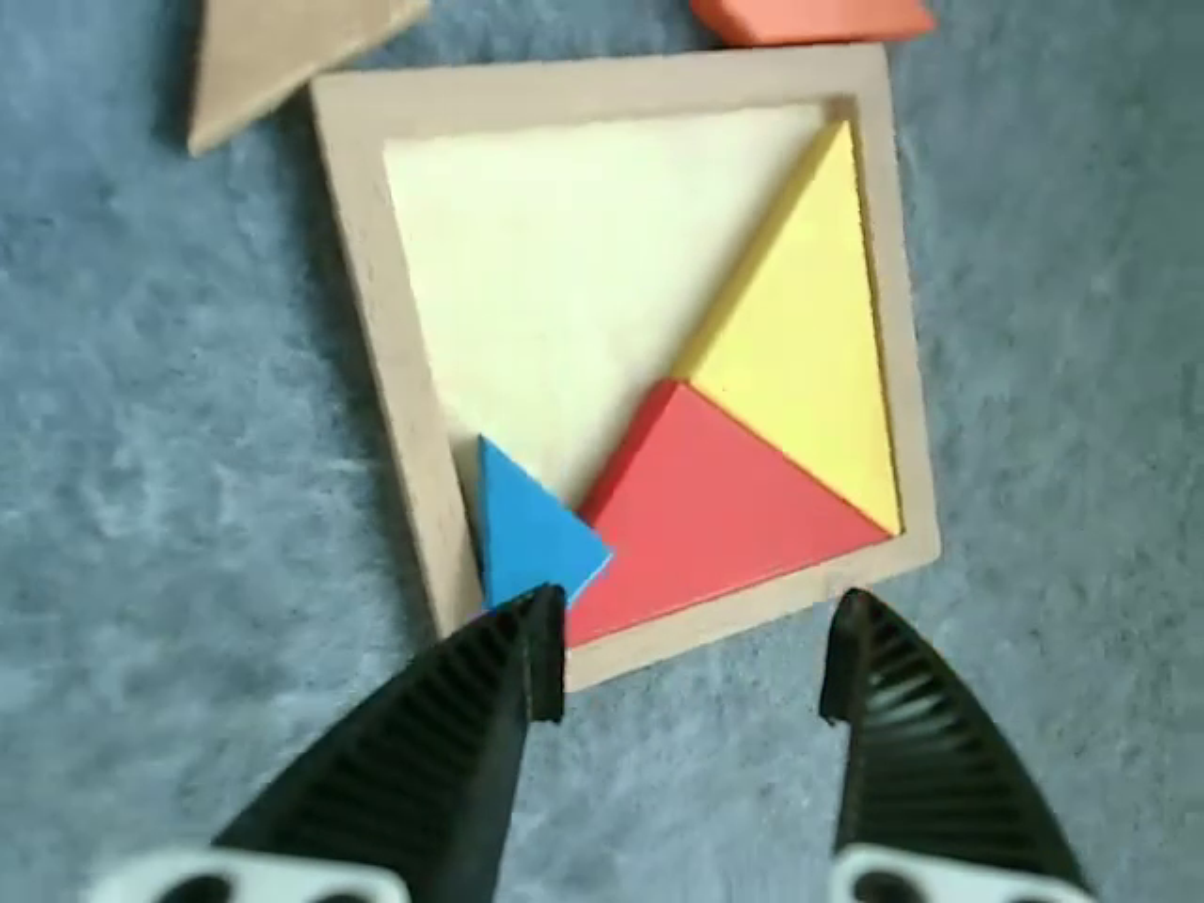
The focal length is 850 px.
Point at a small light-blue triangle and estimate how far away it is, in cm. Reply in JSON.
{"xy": [527, 537], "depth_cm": 15.8}
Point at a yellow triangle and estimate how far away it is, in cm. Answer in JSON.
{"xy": [809, 339], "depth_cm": 18.6}
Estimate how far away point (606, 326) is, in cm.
17.4
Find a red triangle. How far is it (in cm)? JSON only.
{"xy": [725, 499], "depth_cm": 18.1}
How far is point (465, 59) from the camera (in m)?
0.16
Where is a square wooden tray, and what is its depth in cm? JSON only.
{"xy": [602, 95], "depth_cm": 16.2}
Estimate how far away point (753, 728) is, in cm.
20.1
